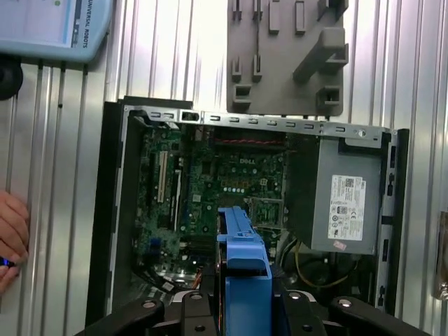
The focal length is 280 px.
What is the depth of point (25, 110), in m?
0.490
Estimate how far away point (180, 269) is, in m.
0.469
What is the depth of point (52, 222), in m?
0.490
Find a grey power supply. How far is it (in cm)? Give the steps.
Location: (343, 203)
Edges: (329, 251), (340, 138)
Span in pixels = sqrt((340 - 329)^2 + (251 - 138)^2) = 114 px
True span: about 13.8 cm
Depth = focal length * true span / span in pixels = 280 * 13.8 / 114 = 33.9 cm
